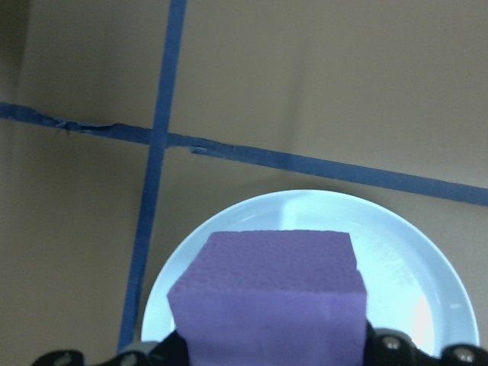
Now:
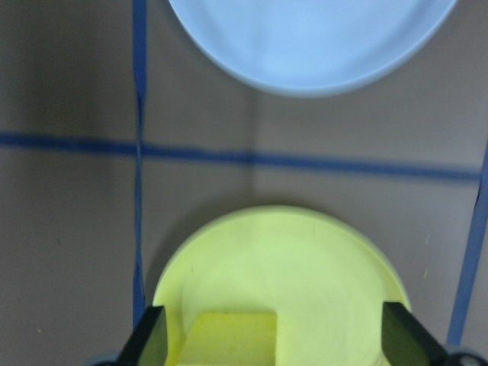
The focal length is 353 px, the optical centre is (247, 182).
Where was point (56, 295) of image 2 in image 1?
out of view
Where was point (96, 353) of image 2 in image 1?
out of view
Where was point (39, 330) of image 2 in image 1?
out of view
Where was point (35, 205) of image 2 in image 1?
out of view
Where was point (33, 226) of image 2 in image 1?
out of view
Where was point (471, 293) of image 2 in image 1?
out of view
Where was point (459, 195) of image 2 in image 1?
out of view
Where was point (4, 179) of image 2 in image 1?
out of view
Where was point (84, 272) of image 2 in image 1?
out of view
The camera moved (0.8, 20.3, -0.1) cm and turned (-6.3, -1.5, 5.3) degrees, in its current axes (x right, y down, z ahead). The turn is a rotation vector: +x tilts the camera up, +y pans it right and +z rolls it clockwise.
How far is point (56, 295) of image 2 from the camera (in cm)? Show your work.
In image 1: out of view, so can't triangulate
Depth ≈ 30.4 cm
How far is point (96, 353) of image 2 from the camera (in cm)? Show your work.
In image 1: out of view, so can't triangulate
Depth ≈ 31.2 cm
